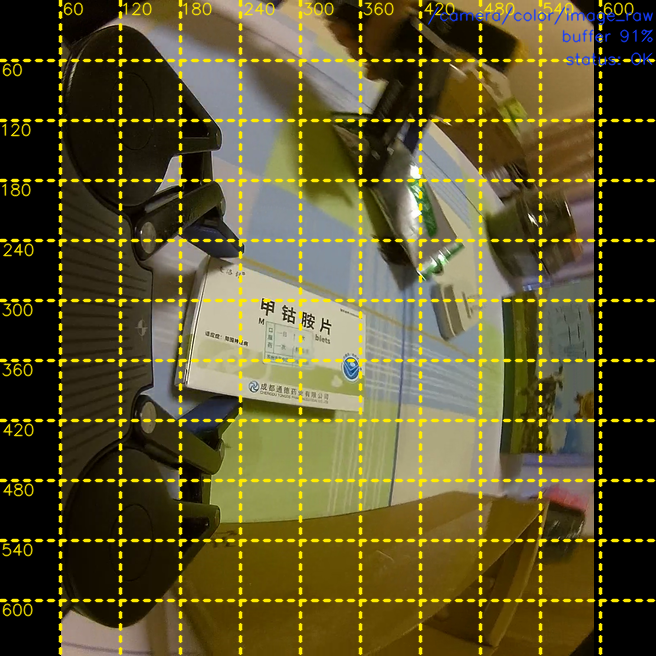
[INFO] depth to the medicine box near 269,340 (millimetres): 146
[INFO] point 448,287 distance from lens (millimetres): 307
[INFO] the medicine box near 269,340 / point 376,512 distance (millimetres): 183
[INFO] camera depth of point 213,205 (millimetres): 90
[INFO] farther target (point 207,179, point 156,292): point 156,292
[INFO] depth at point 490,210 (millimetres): 519
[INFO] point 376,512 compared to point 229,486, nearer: point 229,486
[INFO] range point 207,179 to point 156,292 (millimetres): 93
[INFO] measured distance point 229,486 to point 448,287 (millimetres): 281
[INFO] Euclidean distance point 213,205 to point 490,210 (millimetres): 620
